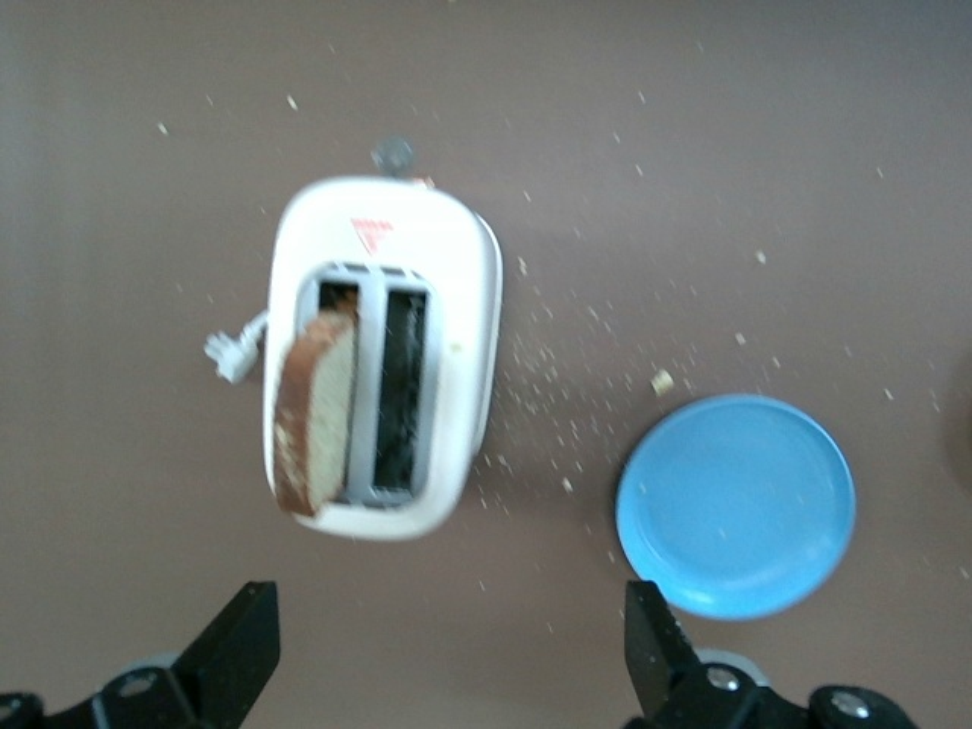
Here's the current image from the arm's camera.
Operator: Is moving up or moving down in the wrist cam view what aims the gripper at the bottom bread slice at (315, 394)?
1. down
2. up
Robot: 2.
Operator: Estimate how far the blue plate at (737, 492) sits to the left or right of the gripper tips.
1. left by 22.5cm
2. right by 22.5cm
Robot: 2.
Operator: From the fingertips, how far forward (along the gripper axis) is the bottom bread slice at (315, 394)?
1. 13.3cm
2. 25.9cm
3. 50.6cm
4. 98.6cm
Robot: 1.
Operator: How much does the wrist need to advance for the fingertips to be even with the blue plate at (737, 492)?
1. 7.3cm
2. 74.9cm
3. 34.4cm
4. 15.8cm
Robot: 3.
Operator: The bottom bread slice at (315, 394) — left of the gripper or not?
1. No
2. Yes
Robot: 2.
